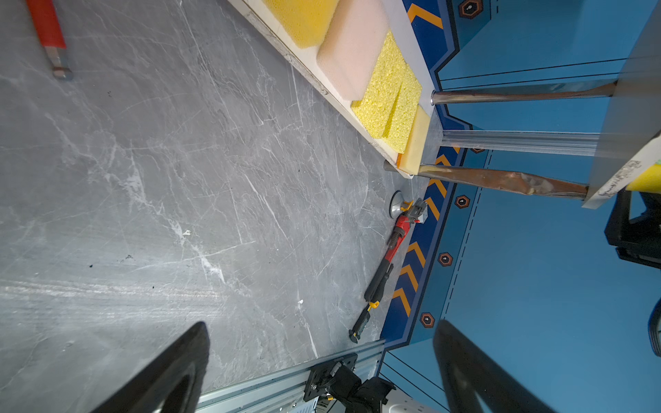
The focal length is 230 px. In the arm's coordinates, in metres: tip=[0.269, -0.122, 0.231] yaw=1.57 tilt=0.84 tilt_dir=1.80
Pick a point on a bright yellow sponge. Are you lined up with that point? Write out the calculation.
Bright yellow sponge: pixel (304, 18)
Spot straight below the gripper: (160, 211)
Error right in the picture ≈ 0.120 m
Error up in the picture ≈ 0.166 m
Picture right, in the arm's axes = (cos(yaw), sin(yaw)) = (cos(1.57), sin(1.57)) = (0.001, 1.000)
Picture up, in the arm's axes = (-sin(yaw), cos(yaw)) = (-1.000, 0.001)
Move = error right × picture right + error up × picture up = 0.120 × (0.001, 1.000) + 0.166 × (-1.000, 0.001) = (-0.166, 0.120) m
New position = tip + move = (0.269, -0.122) + (-0.166, 0.120) = (0.103, -0.002) m
Length of the move = √((-0.166)² + 0.120²) = 0.205 m
Lined up (within 0.02 m)? 0.205 ≥ 0.02, so no
